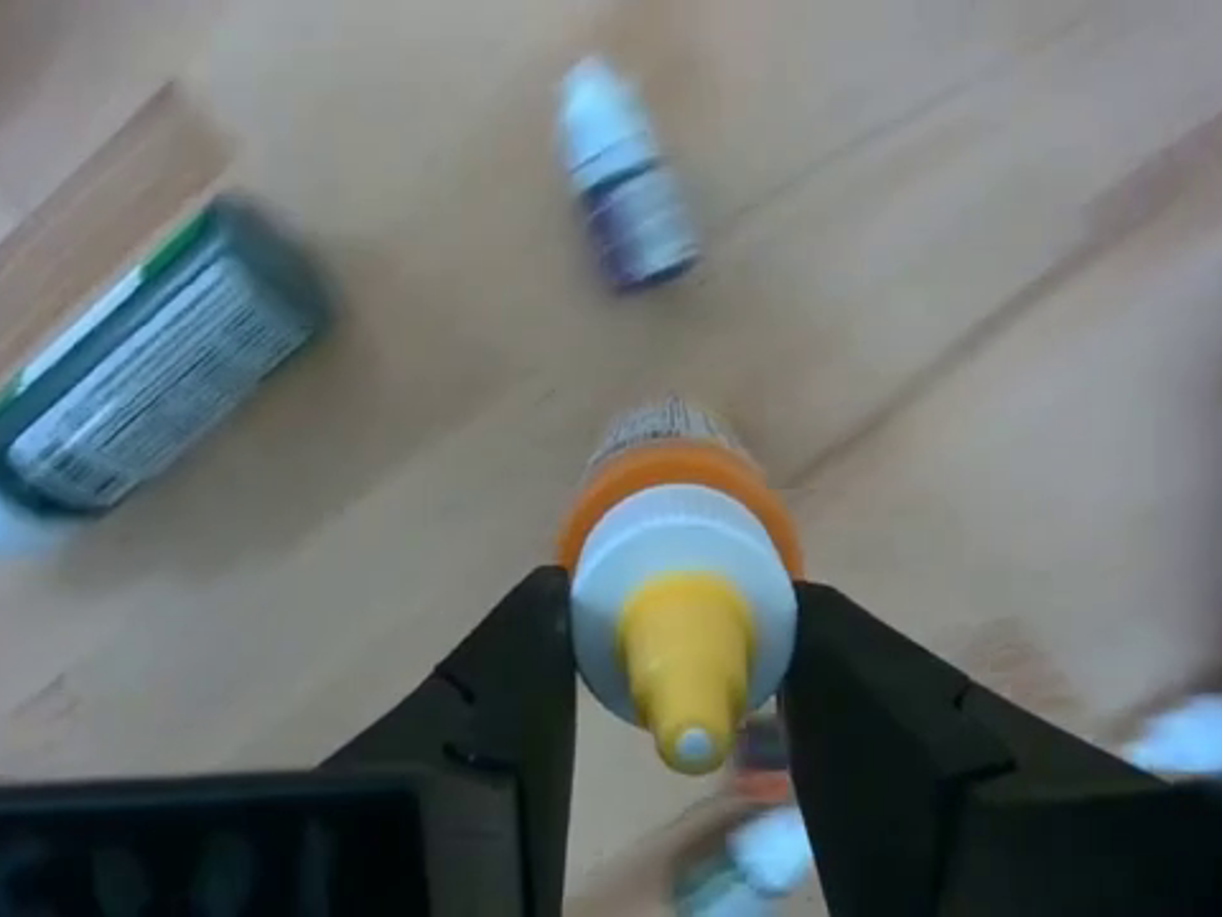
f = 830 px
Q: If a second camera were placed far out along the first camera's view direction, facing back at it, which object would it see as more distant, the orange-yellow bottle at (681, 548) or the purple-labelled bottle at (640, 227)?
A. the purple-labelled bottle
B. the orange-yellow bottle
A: B.
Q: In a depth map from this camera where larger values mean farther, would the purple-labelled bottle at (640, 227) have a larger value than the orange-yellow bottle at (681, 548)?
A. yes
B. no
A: A.
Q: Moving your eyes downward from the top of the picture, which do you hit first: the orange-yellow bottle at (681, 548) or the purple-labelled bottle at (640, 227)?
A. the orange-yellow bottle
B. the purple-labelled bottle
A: B.
